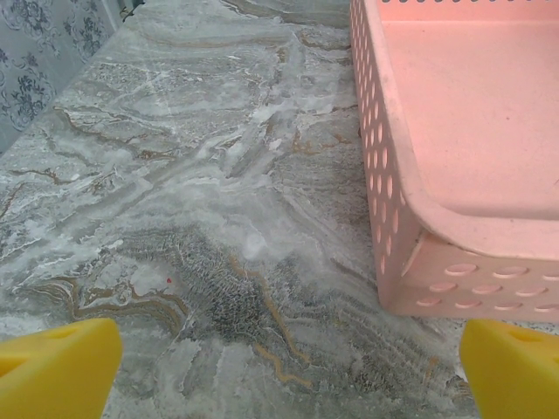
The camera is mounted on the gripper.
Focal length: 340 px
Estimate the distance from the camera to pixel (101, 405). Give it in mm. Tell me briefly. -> Along the camera's viewing axis, pixel (101, 405) is 88 millimeters out.
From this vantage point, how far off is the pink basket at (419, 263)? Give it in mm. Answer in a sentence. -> The image puts the pink basket at (419, 263) at a depth of 103 millimeters.
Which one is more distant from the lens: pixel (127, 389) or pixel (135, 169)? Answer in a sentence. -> Of pixel (127, 389) and pixel (135, 169), the one farther from the camera is pixel (135, 169).
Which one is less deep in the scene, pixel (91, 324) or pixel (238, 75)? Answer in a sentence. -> When pixel (91, 324) and pixel (238, 75) are compared by distance to the camera, the closer is pixel (91, 324).
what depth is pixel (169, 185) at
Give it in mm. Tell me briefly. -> The distance between the lens and pixel (169, 185) is 202 millimeters.
